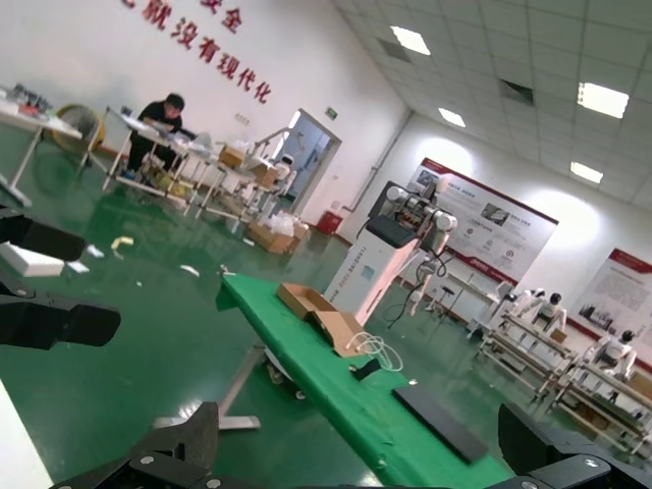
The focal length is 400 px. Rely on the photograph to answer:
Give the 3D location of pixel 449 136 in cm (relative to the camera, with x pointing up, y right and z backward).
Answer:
(266.2, 291.4, -955.2)

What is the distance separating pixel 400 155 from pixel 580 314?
531.1 centimetres

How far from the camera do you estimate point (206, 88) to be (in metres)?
6.08

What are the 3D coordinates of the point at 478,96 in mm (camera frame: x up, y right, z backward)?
(2748, 2735, -7234)

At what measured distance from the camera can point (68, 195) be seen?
3.45 m

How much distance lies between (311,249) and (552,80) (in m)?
4.56

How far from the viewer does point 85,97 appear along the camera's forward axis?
196.06 inches

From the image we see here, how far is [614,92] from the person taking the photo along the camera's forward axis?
496.9 cm

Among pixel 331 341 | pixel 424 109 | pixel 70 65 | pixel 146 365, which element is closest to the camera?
pixel 331 341

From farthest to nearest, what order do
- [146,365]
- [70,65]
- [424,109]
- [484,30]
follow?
[424,109]
[484,30]
[70,65]
[146,365]

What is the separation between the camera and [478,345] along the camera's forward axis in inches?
311.50

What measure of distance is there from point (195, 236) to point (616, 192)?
7965 millimetres

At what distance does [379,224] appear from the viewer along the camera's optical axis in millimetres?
2585

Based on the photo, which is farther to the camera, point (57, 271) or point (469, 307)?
point (469, 307)

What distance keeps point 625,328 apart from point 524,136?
4071mm

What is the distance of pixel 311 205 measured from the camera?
9.33 meters

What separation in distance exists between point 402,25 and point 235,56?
2.70m

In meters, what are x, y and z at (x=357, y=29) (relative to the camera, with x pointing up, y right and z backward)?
(4.026, 0.532, -7.324)

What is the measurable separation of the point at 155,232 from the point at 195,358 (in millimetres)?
1903

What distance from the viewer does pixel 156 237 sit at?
11.931 ft

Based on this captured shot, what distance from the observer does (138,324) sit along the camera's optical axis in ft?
7.39

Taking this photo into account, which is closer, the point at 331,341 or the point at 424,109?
the point at 331,341

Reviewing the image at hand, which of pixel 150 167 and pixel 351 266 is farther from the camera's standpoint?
pixel 150 167
